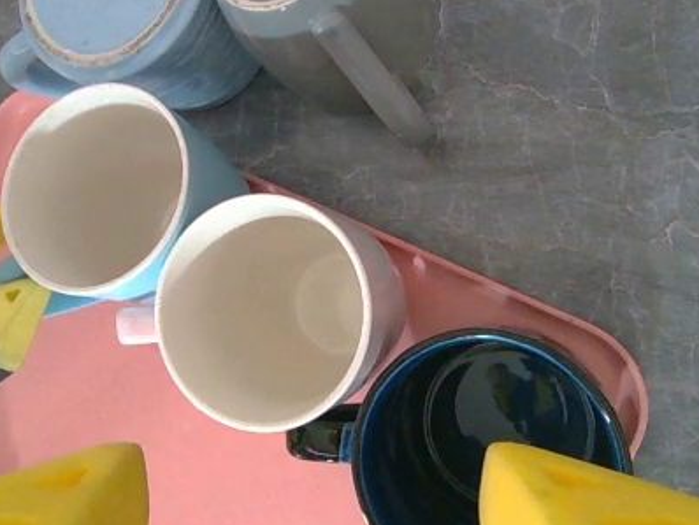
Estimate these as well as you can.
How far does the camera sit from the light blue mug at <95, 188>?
28.5 cm
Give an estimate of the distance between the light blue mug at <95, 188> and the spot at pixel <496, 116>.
18.2 cm
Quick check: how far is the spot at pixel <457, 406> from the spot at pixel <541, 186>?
10.4 cm
